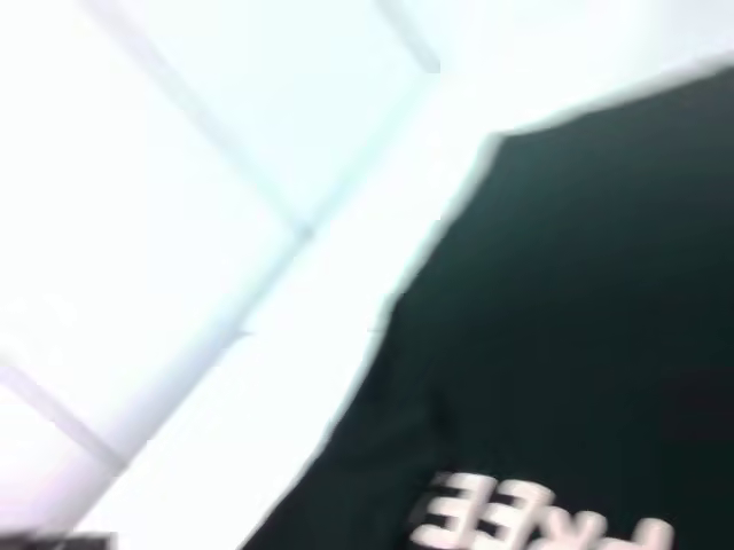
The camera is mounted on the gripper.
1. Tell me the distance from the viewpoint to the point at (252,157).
96.6 cm
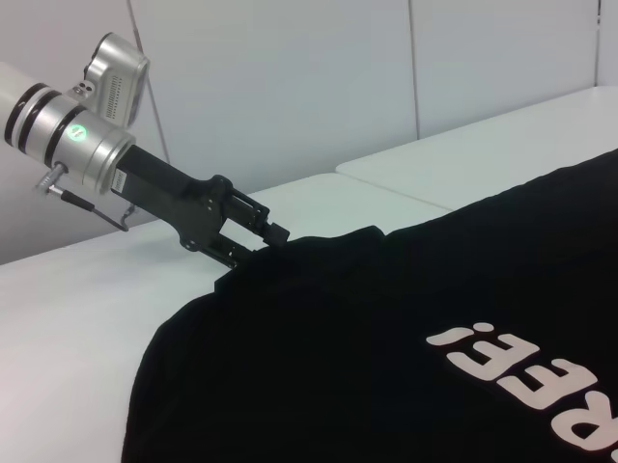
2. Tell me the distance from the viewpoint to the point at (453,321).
43.1 cm
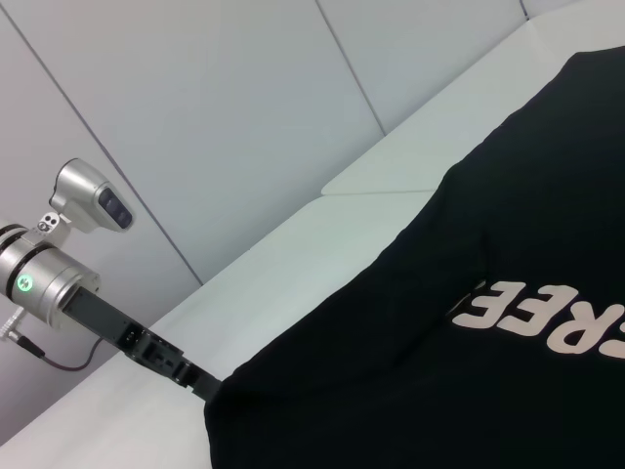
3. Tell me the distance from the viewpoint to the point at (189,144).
88.3 cm
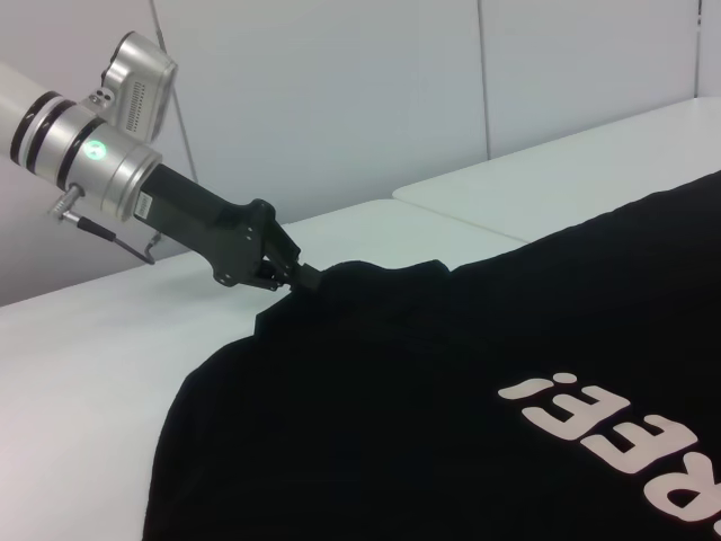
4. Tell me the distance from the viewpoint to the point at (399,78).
87.8 cm
